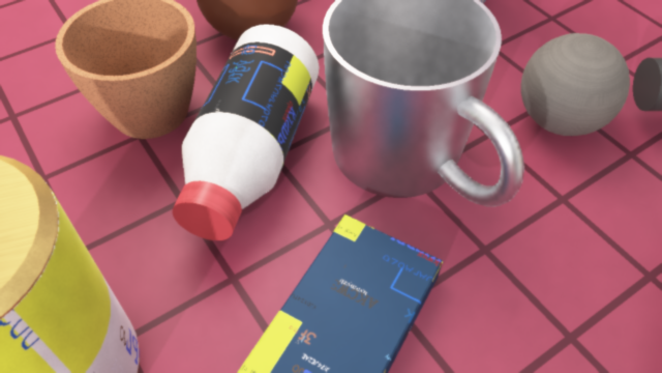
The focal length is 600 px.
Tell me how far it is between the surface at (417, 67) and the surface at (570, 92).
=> ~8.4 centimeters
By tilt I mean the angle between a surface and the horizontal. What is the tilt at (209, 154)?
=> ~29°
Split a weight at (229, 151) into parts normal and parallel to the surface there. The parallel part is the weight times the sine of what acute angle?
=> ~31°
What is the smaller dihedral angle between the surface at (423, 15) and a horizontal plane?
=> ~88°
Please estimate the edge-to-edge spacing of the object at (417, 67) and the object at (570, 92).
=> ~3.4 centimeters
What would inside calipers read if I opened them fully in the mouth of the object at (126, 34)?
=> ~6.5 centimeters
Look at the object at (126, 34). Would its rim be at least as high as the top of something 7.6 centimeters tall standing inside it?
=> no
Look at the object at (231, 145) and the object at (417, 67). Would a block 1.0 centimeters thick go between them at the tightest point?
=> yes
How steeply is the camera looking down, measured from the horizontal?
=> ~52°
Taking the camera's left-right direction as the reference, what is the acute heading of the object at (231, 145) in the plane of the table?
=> ~76°
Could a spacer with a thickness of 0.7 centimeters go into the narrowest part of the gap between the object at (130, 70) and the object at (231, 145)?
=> yes
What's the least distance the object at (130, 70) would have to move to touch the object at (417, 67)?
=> ~7.2 centimeters
